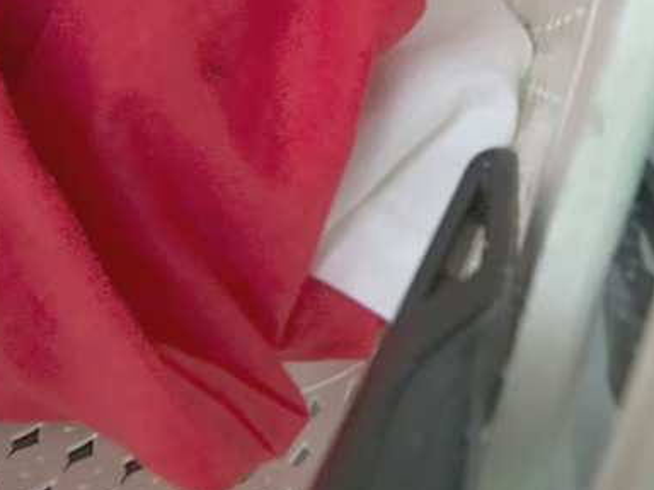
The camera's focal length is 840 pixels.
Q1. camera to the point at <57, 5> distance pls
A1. 20.2 centimeters

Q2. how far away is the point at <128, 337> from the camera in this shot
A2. 18.7 centimeters

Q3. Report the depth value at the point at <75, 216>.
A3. 19.0 centimeters

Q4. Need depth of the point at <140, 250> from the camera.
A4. 20.0 centimeters

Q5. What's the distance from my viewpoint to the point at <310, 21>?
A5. 19.4 centimeters

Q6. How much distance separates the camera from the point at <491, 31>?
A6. 20.9 centimeters

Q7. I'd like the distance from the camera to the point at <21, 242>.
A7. 18.9 centimeters

